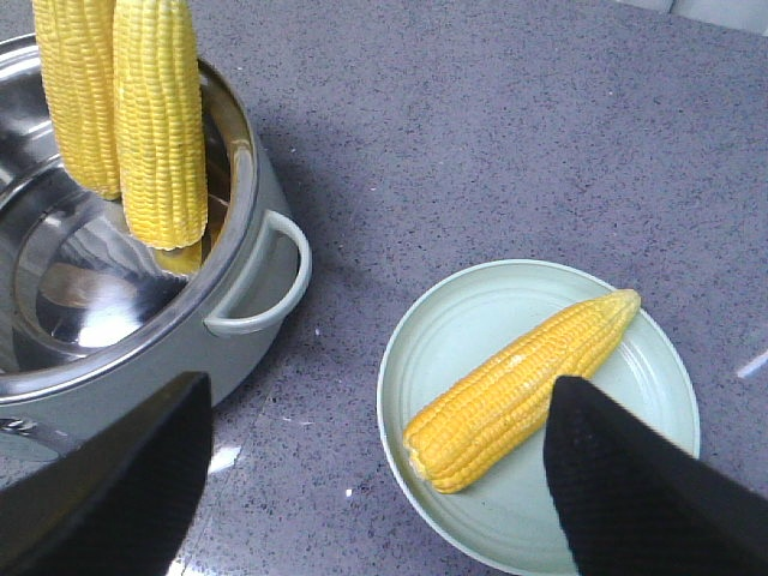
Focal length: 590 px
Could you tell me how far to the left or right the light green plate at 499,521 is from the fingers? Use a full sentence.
Measured sideways from the fingers, the position of the light green plate at 499,521 is 70 mm right.
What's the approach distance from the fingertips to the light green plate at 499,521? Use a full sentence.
The along-axis distance from the fingertips to the light green plate at 499,521 works out to 177 mm.
